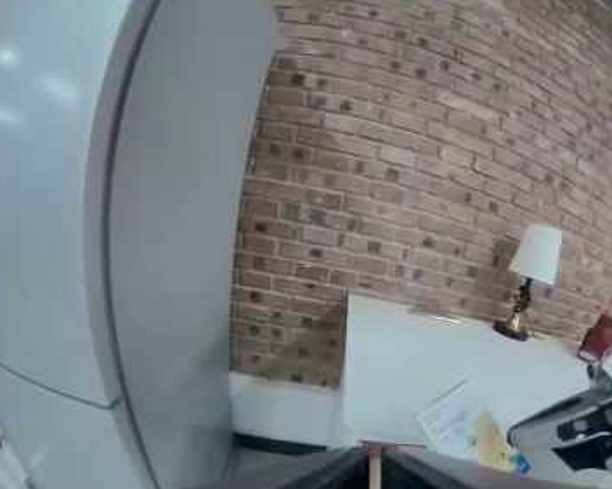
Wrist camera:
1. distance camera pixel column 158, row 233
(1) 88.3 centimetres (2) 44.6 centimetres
2
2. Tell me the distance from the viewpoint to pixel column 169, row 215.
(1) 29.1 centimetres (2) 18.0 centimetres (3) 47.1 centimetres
3
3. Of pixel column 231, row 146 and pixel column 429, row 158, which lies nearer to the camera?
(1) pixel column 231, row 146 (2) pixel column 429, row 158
1
